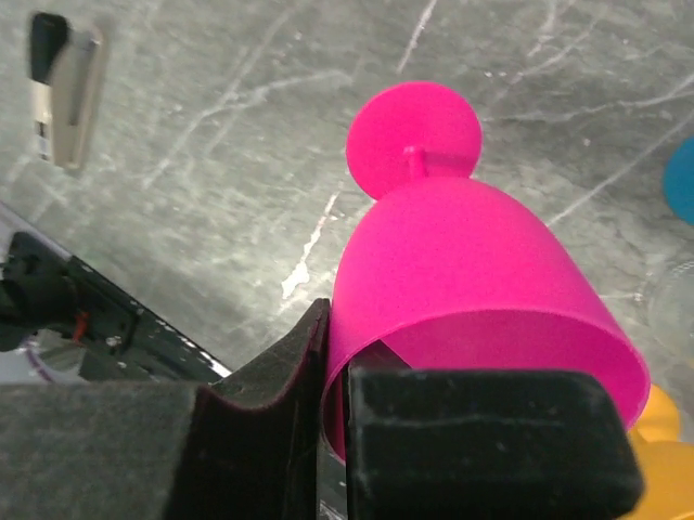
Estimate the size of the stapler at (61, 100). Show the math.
Physical span ~ 14.1 cm
Edges: (56, 165), (69, 24)
Span in the image = sqrt((69 - 56)**2 + (165 - 24)**2) = 142 px
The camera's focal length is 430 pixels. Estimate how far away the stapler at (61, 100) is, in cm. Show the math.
Distance = focal length * physical span / span in the image = 430 * 14.1 / 142 = 42.7 cm
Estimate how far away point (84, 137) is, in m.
0.464
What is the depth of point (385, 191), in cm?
24.5
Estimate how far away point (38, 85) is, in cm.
41.8
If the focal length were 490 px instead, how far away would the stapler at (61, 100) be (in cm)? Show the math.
Distance = focal length * physical span / span in the image = 490 * 14.1 / 142 = 48.7 cm
